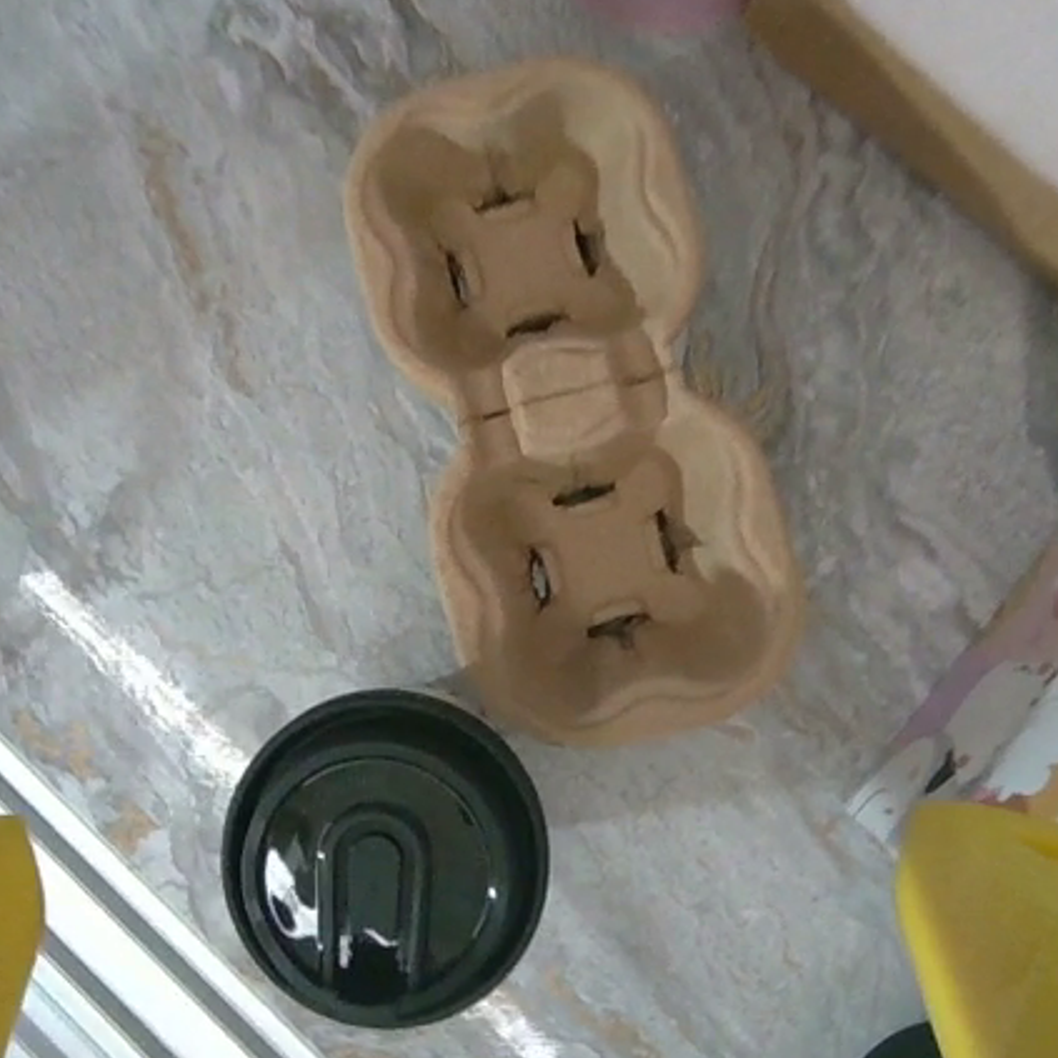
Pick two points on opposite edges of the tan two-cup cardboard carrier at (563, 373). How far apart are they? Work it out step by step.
Actual size ≈ 21.0 cm
Edge pixels: (483, 73), (659, 733)
Apparent size = sqrt((659 - 483)^2 + (733 - 73)^2) = 683 px
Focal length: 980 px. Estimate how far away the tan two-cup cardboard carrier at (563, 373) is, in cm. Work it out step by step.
Distance = focal length * actual size / apparent size = 980 * 21.0 / 683 = 30.1 cm
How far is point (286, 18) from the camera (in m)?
0.392
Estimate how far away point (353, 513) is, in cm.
38.0
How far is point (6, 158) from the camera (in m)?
0.397
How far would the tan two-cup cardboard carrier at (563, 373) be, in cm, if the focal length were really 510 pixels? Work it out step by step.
Distance = focal length * actual size / apparent size = 510 * 21.0 / 683 = 15.7 cm
